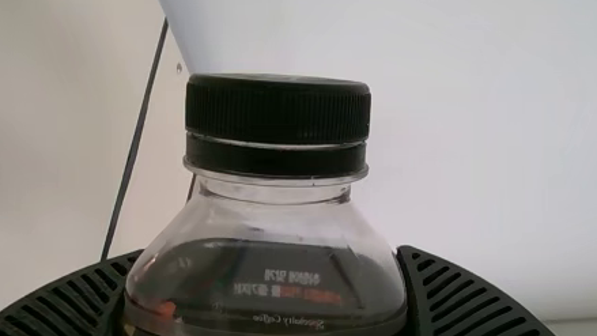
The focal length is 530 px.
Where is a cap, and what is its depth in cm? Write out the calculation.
Location: (271, 125)
Opposite edges: (274, 176), (279, 76)
Span in pixels = √((279 - 274)² + (176 - 76)²) = 100 px
Physical span ≈ 1.8 cm
Distance = focal length · physical span / span in pixels = 530 · 1.8 / 100 = 9.5 cm
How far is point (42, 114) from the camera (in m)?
0.459
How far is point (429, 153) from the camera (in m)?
0.829
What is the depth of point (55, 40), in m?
0.454
